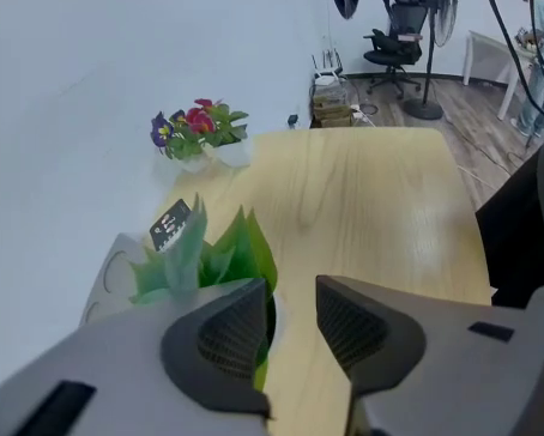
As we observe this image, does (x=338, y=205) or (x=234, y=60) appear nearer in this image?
(x=338, y=205)

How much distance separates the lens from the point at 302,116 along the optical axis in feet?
4.114

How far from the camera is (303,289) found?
0.230m

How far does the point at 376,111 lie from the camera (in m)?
1.420

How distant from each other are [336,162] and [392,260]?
0.197 meters

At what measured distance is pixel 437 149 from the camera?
0.248m

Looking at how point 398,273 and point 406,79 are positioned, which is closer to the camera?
point 398,273

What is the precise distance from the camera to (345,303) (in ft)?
0.236

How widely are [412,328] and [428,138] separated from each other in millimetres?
401

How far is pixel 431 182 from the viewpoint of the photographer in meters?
0.228

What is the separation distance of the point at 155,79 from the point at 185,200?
303 millimetres

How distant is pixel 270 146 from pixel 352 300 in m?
0.380

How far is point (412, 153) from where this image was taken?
0.263 m

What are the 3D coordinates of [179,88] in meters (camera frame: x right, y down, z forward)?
(-0.256, -0.333, 0.380)

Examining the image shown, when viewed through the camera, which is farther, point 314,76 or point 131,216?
point 314,76

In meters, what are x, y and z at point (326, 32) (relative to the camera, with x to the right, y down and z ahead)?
(0.594, -2.127, 1.380)

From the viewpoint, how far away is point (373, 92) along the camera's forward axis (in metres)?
1.584
